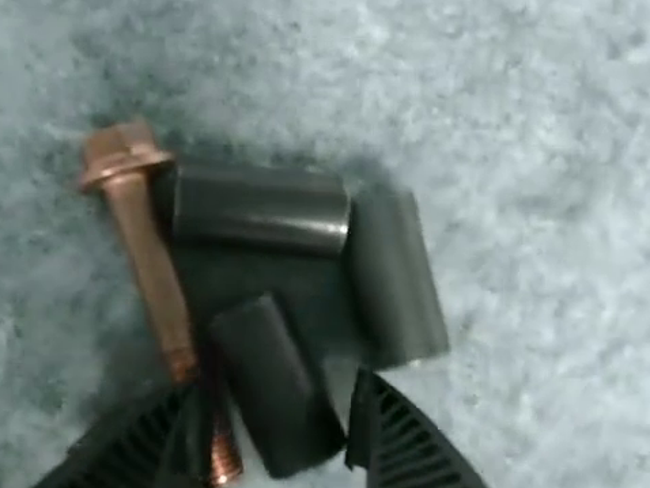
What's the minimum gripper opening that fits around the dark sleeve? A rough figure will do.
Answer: That'd be about 18 millimetres.
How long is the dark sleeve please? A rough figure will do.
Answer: It's about 35 millimetres long.
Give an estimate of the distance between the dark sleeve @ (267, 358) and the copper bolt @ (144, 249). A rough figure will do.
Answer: Looks like 32 millimetres.
